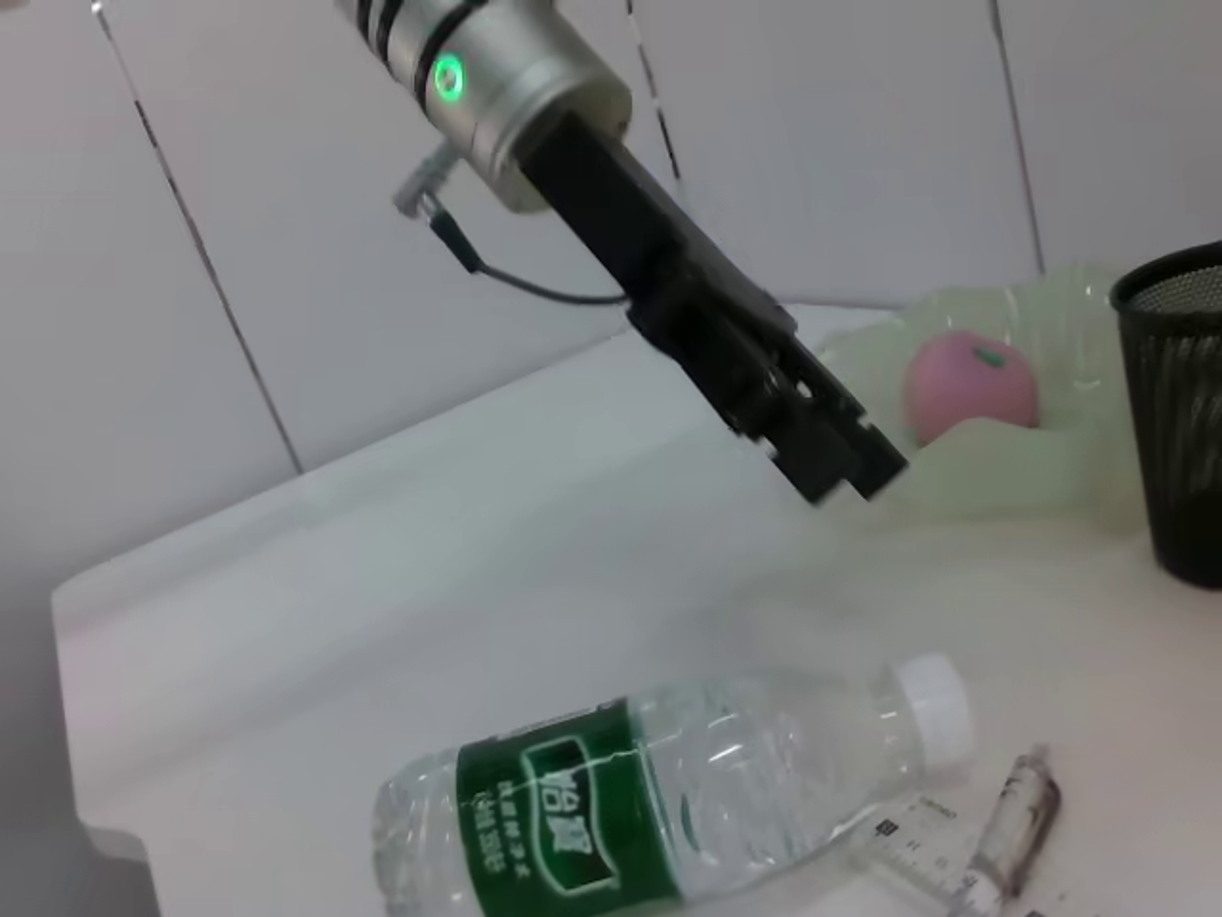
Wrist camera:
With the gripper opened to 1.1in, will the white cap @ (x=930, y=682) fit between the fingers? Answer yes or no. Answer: Yes
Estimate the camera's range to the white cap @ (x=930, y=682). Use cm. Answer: About 34.1cm from the camera.
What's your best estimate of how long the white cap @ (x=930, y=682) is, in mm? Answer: Approximately 32mm.
